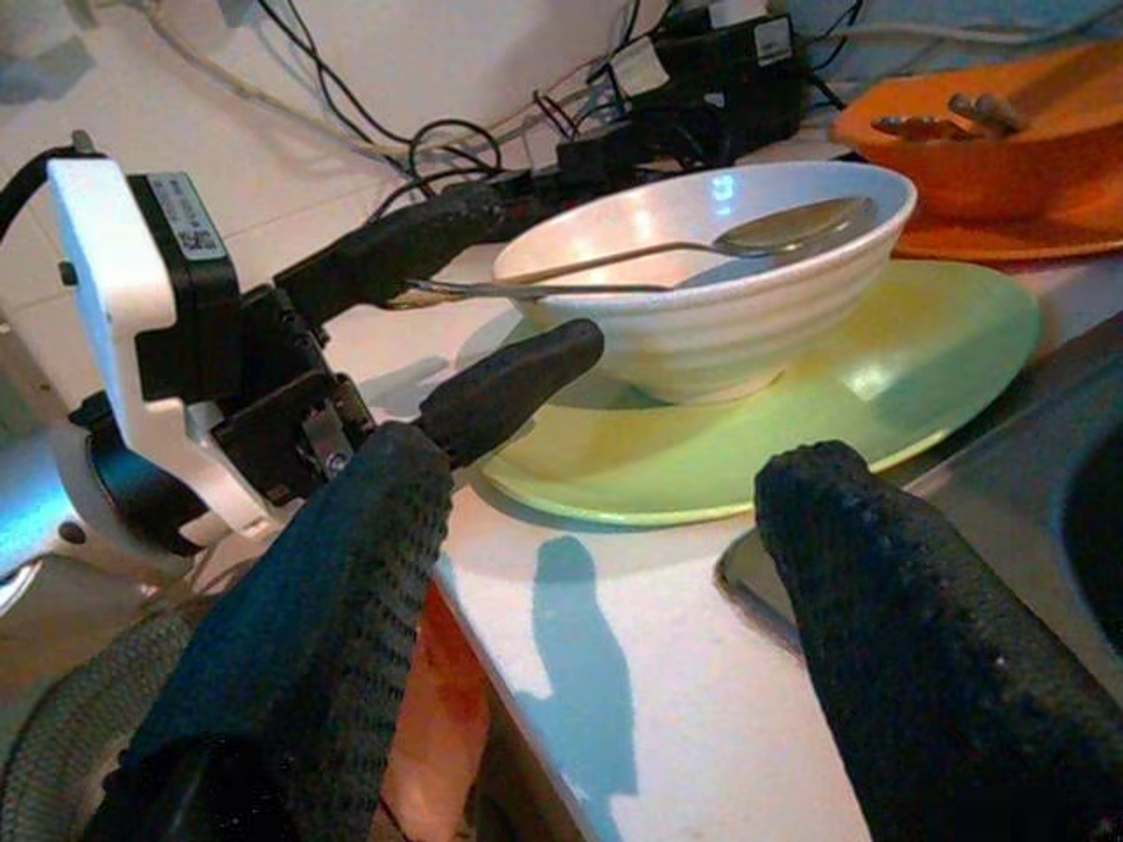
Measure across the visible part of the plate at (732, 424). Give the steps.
True span ≈ 20.2 cm
Edge pixels: (522, 503), (1036, 310)
Apparent span = √((1036 − 522)² + (503 − 310)²) = 549 px
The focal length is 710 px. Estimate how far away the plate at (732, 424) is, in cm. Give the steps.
Depth = focal length × true span / apparent span = 710 × 20.2 / 549 = 26.1 cm
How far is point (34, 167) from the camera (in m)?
0.167
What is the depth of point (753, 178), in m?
0.316
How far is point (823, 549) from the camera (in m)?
0.084
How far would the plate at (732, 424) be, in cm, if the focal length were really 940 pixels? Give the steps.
Depth = focal length × true span / apparent span = 940 × 20.2 / 549 = 34.6 cm
